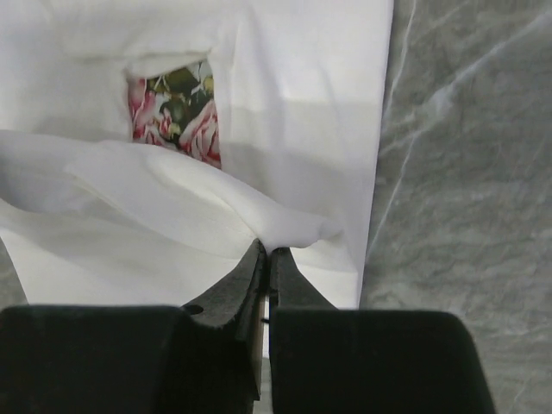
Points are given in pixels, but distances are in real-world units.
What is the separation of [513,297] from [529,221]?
0.054 m

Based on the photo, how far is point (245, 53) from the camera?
19.8 cm

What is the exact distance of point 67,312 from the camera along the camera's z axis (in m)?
0.034

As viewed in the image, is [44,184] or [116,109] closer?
[44,184]

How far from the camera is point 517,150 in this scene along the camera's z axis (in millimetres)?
190

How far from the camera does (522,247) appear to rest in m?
0.207

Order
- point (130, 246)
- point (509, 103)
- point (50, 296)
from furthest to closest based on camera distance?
point (50, 296)
point (130, 246)
point (509, 103)

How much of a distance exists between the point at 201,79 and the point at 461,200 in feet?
0.576

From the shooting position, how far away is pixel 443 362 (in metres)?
0.030

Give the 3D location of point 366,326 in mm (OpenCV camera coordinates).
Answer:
(8, 12, 33)

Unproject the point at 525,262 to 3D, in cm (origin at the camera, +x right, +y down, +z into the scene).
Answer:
(15.2, 3.6, 20.9)

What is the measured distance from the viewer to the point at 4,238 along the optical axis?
10.04 inches

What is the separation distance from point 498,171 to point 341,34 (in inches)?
4.71

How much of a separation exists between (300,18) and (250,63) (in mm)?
37

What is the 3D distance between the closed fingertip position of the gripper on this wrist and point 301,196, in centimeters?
7.3

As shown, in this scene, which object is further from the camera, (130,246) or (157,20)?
(130,246)

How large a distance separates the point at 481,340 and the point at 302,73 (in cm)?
21.5

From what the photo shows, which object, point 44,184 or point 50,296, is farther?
point 50,296

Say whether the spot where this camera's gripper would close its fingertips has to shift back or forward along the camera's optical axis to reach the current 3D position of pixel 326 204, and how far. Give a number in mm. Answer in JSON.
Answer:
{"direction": "forward", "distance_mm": 67}

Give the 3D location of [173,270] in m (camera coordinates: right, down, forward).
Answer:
(-0.078, 0.047, 0.242)

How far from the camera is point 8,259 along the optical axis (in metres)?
0.289

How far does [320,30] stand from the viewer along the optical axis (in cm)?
18.8

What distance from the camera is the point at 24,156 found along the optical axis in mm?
191

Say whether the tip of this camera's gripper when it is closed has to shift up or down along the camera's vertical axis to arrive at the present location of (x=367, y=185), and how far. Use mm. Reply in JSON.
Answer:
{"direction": "up", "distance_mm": 31}

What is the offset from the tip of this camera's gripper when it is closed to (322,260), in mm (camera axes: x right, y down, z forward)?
(31, 18, 76)

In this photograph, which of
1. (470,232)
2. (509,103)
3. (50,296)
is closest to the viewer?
(509,103)

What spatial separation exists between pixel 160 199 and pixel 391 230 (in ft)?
0.463
